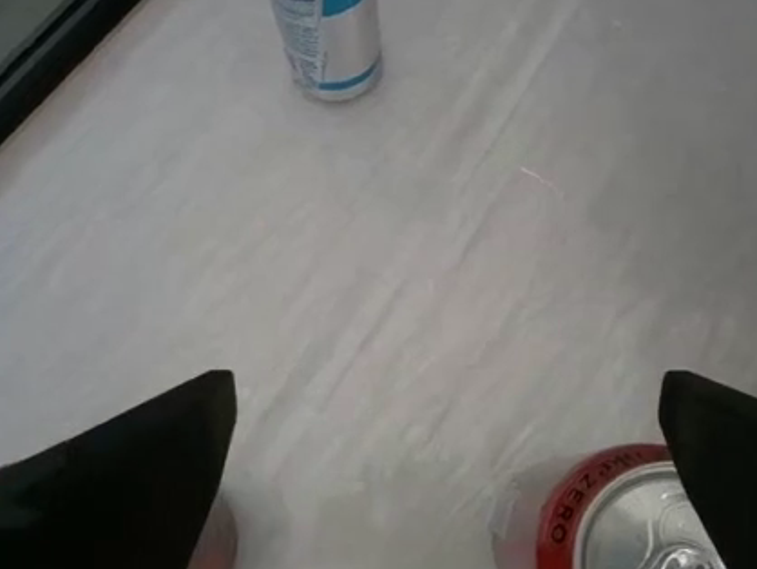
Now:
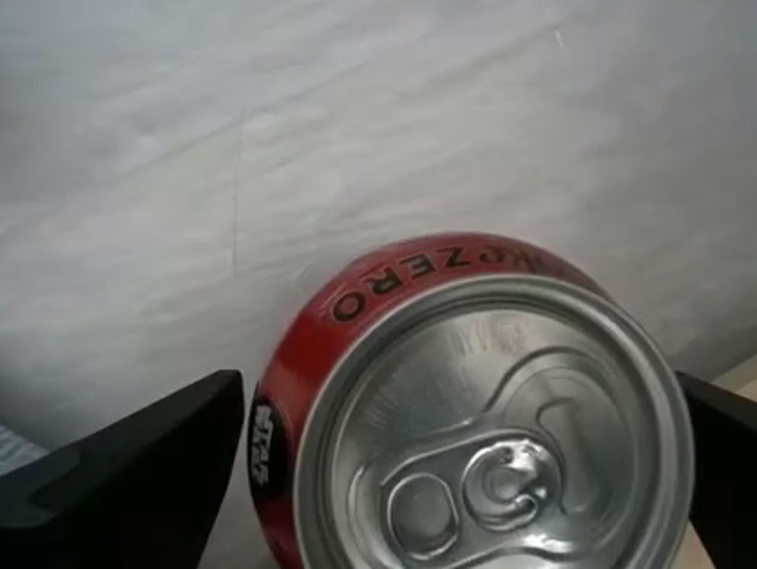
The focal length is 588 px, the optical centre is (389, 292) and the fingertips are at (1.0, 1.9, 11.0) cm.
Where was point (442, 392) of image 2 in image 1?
[626, 549]
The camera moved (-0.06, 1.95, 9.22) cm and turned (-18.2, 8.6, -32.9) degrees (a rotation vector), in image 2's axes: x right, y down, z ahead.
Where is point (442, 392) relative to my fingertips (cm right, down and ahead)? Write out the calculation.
In image 1: (626, 549)
Lens distortion: small
Corrected for the turn = (626, 549) rotated by (18.2, -8.6, 32.9) degrees = (410, 403)
Parallax in x = 410 − 442 = -32 px
Pixels from centre = 410 − 389 = 21 px
Depth = (focal length × move right − pixels from centre × move ahead) / parallax = (588 × (-0.06) − 21 × 9.22) / (-32) = (-35.28 − 193.62) / (-32) = -228.9 / (-32) = 7.2 cm
Right of the camera = (x − centre x) × depth / focal length = (442 − 389) × 7.2 / 588 = 0.6 cm
Down from the camera = (y − centre y) × depth / focal length = (392 − 292) × 7.2 / 588 = 1.2 cm
Offset = (right, down, depth) − fingertips = (0.6, 1.2, 7.2) − (1.0, 1.9, 11.0) = (-0.4, -0.7, -3.8) cm
Between the fingers? no
